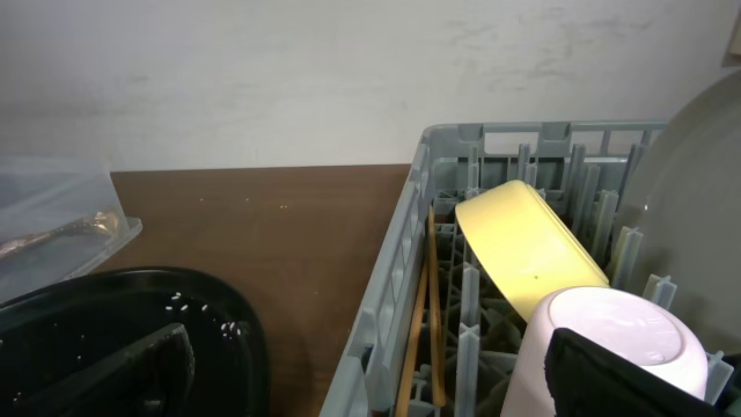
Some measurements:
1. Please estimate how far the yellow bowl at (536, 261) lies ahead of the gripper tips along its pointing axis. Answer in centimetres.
11.0
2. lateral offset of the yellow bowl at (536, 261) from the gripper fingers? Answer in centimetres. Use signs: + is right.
9.6
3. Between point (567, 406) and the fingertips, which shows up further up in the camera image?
the fingertips
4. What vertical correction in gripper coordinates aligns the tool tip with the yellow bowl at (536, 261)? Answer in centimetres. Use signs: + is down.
4.5
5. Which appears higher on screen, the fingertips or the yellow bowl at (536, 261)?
the yellow bowl at (536, 261)
